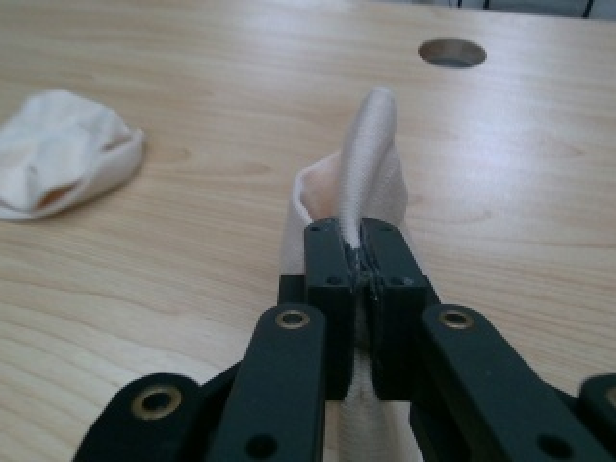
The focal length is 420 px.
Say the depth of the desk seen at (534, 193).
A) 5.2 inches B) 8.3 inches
B
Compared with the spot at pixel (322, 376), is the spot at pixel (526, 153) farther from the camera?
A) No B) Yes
B
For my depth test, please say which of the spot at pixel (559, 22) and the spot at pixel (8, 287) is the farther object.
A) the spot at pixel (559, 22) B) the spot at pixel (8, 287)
A
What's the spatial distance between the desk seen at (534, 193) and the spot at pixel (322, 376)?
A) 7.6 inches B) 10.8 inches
A
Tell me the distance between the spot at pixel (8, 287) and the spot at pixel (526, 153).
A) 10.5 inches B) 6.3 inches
A
